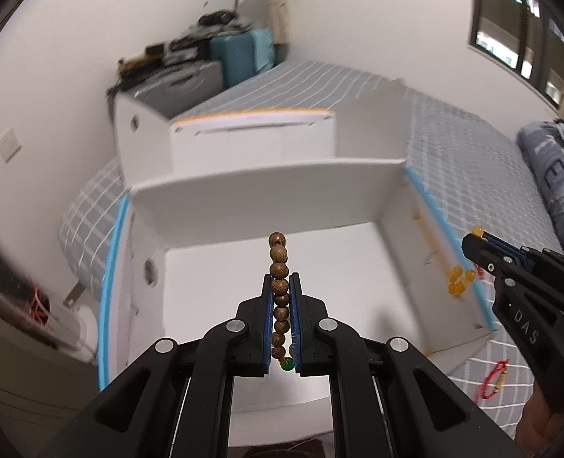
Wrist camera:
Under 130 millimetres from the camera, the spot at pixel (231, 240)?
No
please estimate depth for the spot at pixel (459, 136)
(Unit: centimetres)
67.4 centimetres
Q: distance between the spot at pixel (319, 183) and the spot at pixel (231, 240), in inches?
5.5 inches
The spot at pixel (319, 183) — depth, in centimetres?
25.5 centimetres
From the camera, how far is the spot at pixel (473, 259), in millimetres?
123 millimetres
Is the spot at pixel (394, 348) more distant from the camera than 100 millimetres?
No
